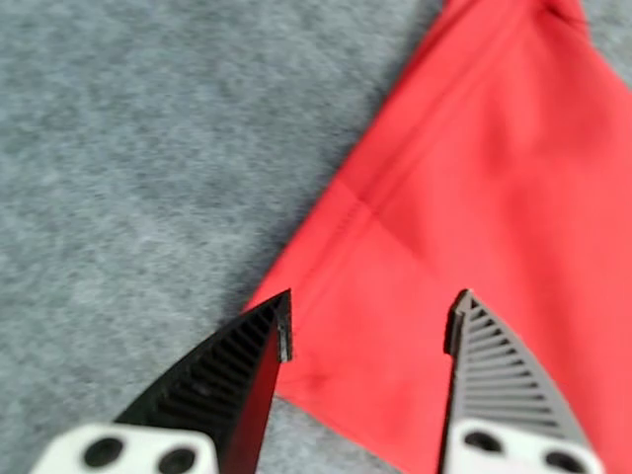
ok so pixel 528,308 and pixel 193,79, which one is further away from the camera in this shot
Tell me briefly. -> Ranking pixel 528,308 and pixel 193,79 by depth, the farther comes out as pixel 528,308.
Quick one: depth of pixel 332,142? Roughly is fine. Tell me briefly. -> Measured from the camera, pixel 332,142 is 0.15m away.
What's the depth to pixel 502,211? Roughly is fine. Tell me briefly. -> The range from the camera to pixel 502,211 is 0.16m.
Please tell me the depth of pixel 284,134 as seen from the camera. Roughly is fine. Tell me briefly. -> In camera coordinates, pixel 284,134 has a depth of 0.14m.
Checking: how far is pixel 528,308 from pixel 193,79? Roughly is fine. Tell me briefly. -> The distance of pixel 528,308 from pixel 193,79 is about 0.14m.
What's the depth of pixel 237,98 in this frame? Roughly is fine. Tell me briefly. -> The distance between the lens and pixel 237,98 is 0.14m.
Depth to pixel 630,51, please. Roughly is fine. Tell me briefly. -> From where the picture was taken, pixel 630,51 is about 0.16m away.
